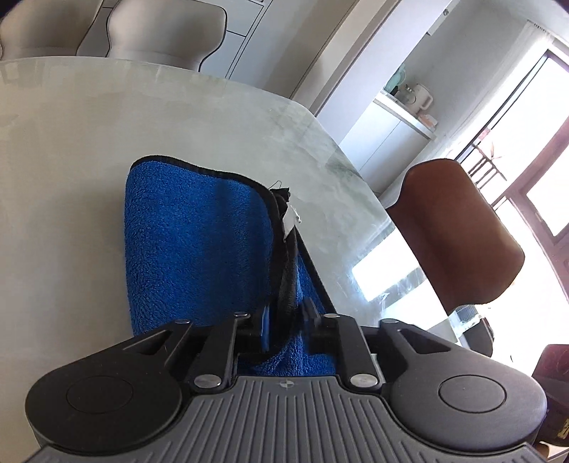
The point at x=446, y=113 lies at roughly 163.9 centimetres from the camera.
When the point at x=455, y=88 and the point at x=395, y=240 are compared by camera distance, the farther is the point at x=455, y=88.
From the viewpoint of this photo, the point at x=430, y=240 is 69.9 centimetres away.
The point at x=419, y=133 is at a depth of 171.5 centimetres.
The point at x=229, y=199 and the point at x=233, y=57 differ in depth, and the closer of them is the point at x=229, y=199.
